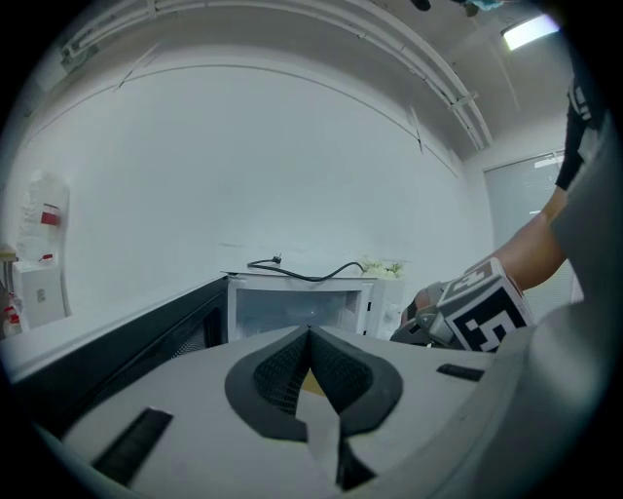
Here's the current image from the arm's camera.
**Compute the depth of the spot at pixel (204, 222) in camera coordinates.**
0.509 m

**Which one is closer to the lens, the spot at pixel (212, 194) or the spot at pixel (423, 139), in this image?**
the spot at pixel (212, 194)

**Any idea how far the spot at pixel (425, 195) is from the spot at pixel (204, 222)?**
1.511 m

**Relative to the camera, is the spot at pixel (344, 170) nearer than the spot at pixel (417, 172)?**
yes

